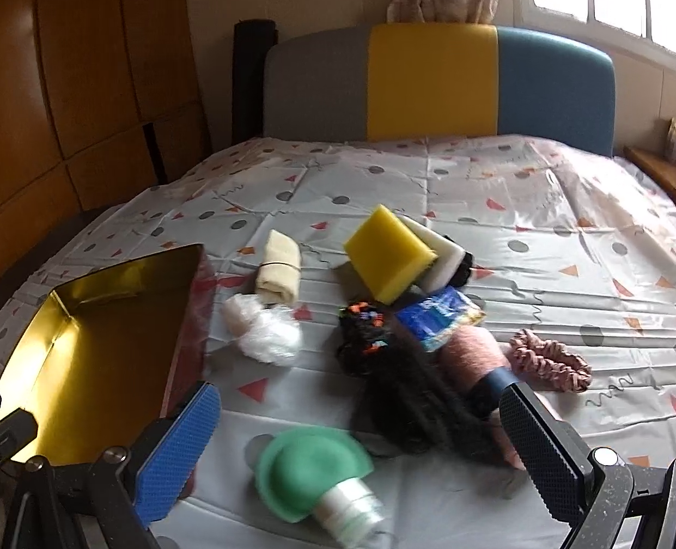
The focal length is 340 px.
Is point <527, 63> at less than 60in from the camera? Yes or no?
Yes.

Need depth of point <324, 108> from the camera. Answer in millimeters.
Approximately 941mm.

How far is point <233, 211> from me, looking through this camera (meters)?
Approximately 0.55m.

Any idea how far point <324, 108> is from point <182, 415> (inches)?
Approximately 40in.

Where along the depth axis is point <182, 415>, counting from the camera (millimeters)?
Approximately 85mm.

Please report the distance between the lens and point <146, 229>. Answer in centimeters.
Approximately 56cm.

